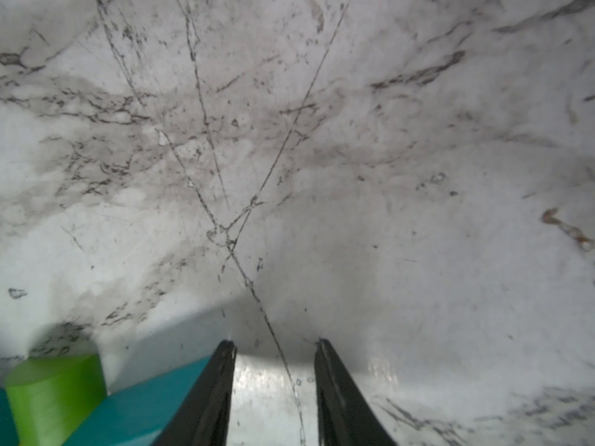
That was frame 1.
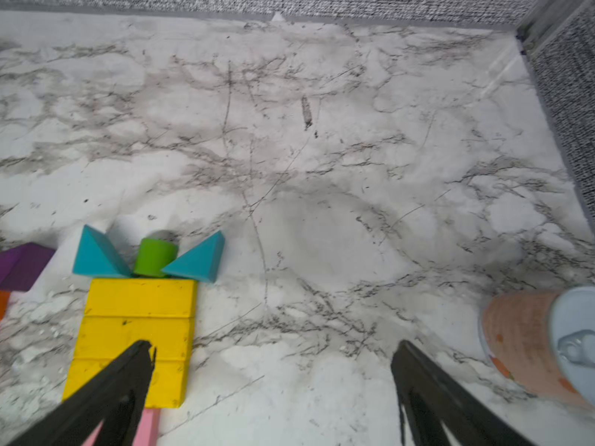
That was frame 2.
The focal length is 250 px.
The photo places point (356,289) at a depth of 242 mm.
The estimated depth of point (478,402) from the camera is 71 mm.
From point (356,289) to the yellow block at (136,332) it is 194 mm.
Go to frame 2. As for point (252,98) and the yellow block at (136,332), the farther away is point (252,98).
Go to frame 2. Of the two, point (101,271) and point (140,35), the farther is point (140,35).
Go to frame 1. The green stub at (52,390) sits 85 mm from the camera.
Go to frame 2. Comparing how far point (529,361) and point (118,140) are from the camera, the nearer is point (529,361).
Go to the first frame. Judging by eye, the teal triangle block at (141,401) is 88 mm from the camera.
